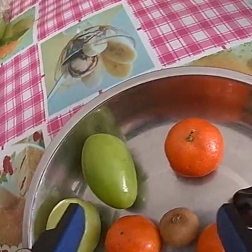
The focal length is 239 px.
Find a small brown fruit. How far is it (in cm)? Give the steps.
Location: (178, 227)
Opposite edges: (159, 232), (200, 222)
Size in the image = √((200 - 159)² + (232 - 222)²) = 42 px
Actual size ≈ 2.6 cm
Depth = focal length × actual size / size in the image = 239 × 2.6 / 42 = 14.8 cm
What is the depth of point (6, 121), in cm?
23.6
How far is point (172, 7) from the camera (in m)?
0.235
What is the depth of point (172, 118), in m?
0.185
